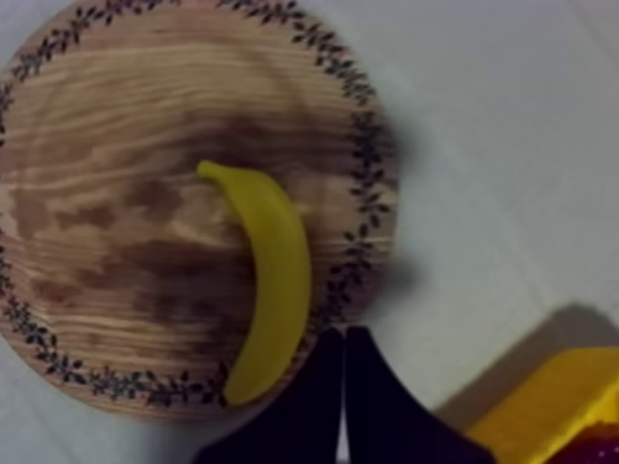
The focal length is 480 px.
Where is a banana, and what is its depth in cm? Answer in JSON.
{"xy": [258, 199], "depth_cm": 26.5}
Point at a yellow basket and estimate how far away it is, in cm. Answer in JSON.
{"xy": [561, 405], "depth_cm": 24.7}
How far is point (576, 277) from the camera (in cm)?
34.5
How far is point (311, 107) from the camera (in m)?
0.301
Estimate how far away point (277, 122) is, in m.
0.299
